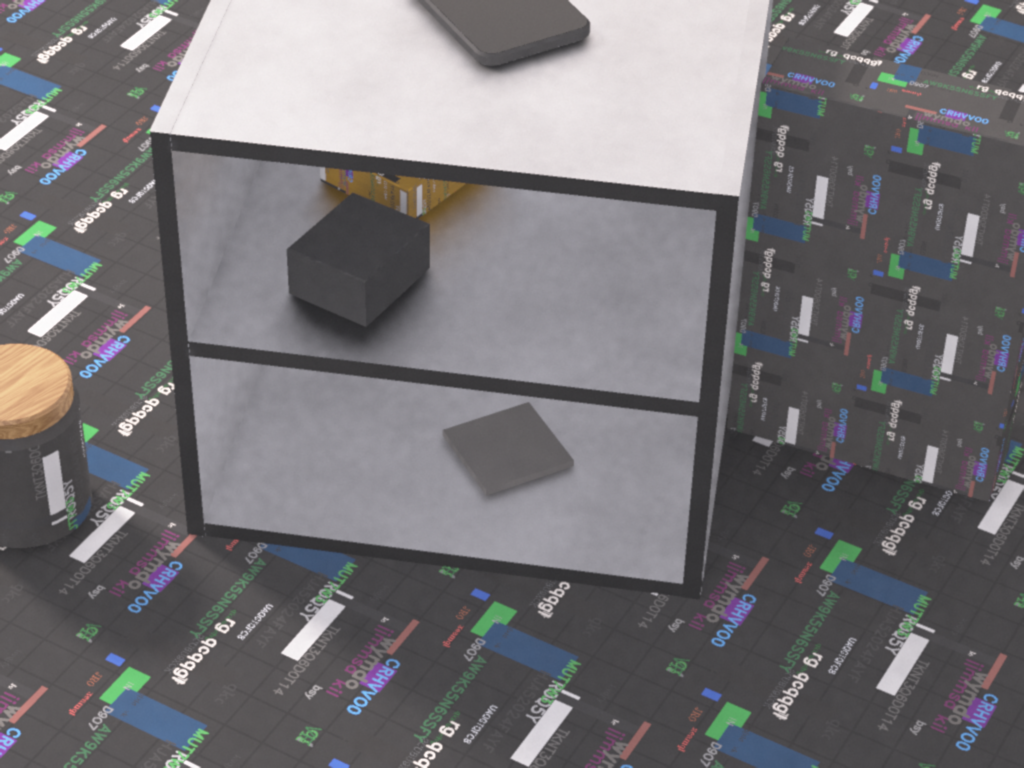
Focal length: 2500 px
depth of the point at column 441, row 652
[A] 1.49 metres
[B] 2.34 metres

[A] 1.49 metres

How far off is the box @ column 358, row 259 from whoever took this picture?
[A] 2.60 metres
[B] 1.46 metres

[B] 1.46 metres

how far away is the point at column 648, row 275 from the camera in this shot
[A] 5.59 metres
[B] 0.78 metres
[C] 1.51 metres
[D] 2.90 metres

[C] 1.51 metres

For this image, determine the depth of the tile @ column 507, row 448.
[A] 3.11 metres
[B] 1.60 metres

[B] 1.60 metres

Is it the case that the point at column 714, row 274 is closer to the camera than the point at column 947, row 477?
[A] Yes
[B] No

[A] Yes

